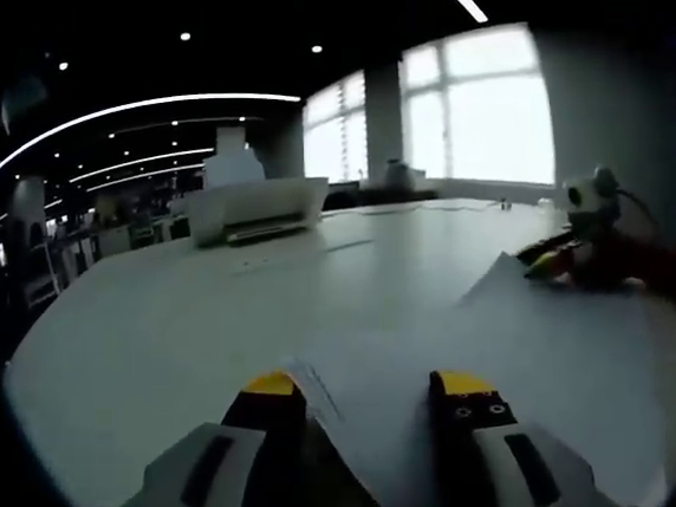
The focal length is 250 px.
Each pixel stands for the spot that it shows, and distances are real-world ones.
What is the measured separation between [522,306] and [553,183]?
230.2 centimetres

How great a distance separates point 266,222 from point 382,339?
0.60m

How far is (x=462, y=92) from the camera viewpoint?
2.02 m

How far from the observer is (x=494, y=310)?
192mm

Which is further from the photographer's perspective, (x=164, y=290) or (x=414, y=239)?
(x=414, y=239)

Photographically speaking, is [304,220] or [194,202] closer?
[194,202]

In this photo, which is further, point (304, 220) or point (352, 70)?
point (352, 70)

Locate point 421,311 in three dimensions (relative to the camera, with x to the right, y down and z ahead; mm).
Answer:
(74, 52, 211)

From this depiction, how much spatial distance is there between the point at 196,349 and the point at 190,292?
0.15 metres

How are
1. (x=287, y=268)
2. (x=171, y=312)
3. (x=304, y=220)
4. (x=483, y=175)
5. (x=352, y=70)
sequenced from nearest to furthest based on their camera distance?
1. (x=171, y=312)
2. (x=287, y=268)
3. (x=304, y=220)
4. (x=483, y=175)
5. (x=352, y=70)

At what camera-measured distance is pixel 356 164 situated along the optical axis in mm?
3548

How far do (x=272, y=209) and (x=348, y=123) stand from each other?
11.140 ft

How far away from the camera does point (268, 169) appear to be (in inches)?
232.97

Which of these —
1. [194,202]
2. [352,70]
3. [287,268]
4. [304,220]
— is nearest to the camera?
[287,268]

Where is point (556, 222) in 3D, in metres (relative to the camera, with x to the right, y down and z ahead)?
(0.788, -0.118, 0.644)

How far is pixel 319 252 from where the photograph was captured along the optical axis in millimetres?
449

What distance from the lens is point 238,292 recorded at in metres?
0.29

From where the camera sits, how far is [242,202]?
24.63 inches

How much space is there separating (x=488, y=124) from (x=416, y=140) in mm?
934

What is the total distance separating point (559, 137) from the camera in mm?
1361

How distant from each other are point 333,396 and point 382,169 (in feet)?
10.82

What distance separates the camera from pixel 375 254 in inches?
16.13

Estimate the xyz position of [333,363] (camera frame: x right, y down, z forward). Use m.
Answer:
(-0.004, 0.073, 0.155)
